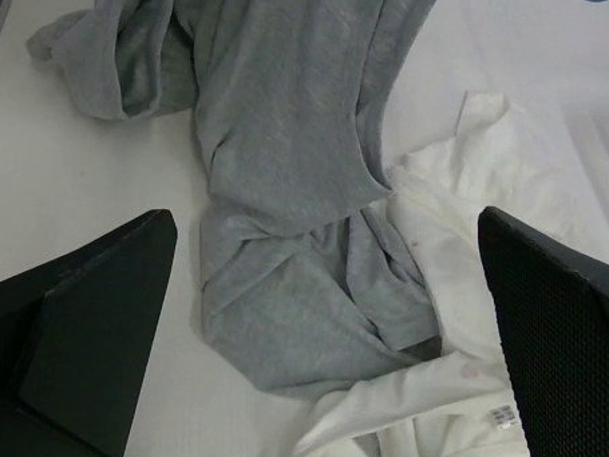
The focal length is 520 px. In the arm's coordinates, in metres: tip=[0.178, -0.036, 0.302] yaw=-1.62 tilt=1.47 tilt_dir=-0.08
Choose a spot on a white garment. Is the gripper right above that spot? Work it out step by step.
White garment: at (426, 413)
Going straight down, the gripper lands at: (209, 391)
Error right in the image ~ 0.155 m
Error up in the image ~ -0.013 m
Image right, in the arm's axes = (cos(yaw), sin(yaw)) = (cos(-1.62), sin(-1.62)) = (-0.049, -0.999)
Image up, in the arm's axes = (-sin(yaw), cos(yaw)) = (0.999, -0.049)
Move = error right * image right + error up * image up = 0.155 * (-0.049, -0.999) + (-0.013) * (0.999, -0.049) = (-0.021, -0.154) m
Target = tip + move = (0.178, -0.036) + (-0.021, -0.154) = (0.157, -0.190) m
Distance to move = sqrt((-0.021)**2 + (-0.154)**2) = 0.155 m
Lined up (within 0.02 m)? 0.155 >= 0.02, so no
